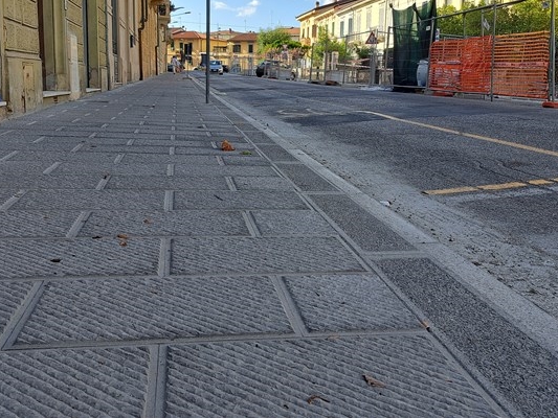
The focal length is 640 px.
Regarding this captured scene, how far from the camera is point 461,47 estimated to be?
22.3 metres

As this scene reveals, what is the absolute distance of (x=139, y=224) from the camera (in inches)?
153

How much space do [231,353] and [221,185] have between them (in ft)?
10.1

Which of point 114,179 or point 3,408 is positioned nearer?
point 3,408

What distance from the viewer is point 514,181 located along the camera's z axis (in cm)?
562

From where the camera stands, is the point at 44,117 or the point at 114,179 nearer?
the point at 114,179

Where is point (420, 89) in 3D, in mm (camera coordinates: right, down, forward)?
(5503, -4667, 24835)

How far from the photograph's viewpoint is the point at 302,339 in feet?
7.62

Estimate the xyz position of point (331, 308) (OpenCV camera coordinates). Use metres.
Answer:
(0.21, 0.41, 2.61)

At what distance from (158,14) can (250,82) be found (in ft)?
74.0

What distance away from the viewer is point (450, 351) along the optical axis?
224 cm

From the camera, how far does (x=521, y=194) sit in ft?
16.7

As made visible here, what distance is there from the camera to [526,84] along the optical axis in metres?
19.2

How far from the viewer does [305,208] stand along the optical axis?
444 cm

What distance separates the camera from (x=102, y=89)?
19.5 metres

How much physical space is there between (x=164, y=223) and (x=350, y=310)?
1695mm

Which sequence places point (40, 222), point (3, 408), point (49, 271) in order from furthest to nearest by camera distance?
point (40, 222) → point (49, 271) → point (3, 408)

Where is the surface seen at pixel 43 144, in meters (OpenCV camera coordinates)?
(-2.53, -0.69, 7.08)

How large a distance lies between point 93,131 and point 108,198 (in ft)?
14.5

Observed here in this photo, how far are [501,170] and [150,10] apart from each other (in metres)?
46.5

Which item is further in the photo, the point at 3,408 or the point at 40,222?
the point at 40,222

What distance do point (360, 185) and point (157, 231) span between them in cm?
248

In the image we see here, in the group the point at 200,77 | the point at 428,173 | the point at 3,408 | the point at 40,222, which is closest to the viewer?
the point at 3,408
